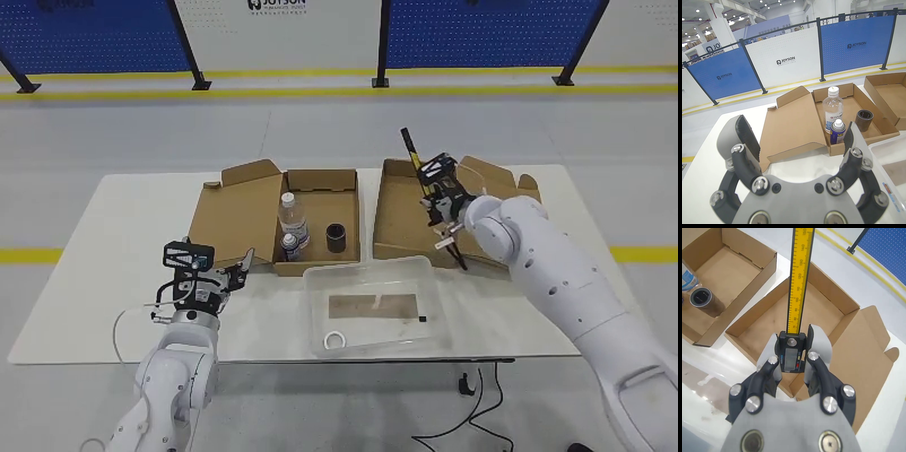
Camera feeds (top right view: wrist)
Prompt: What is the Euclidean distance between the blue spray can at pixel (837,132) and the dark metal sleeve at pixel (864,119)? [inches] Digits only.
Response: 4.6

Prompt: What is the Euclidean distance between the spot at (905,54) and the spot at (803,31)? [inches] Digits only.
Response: 92.3

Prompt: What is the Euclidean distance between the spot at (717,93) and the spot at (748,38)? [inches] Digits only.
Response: 62.4

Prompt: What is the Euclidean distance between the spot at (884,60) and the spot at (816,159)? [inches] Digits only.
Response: 118.4

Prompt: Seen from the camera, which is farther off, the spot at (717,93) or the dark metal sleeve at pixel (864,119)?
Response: spot at (717,93)

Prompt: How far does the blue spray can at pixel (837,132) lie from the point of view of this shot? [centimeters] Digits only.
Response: 29.1

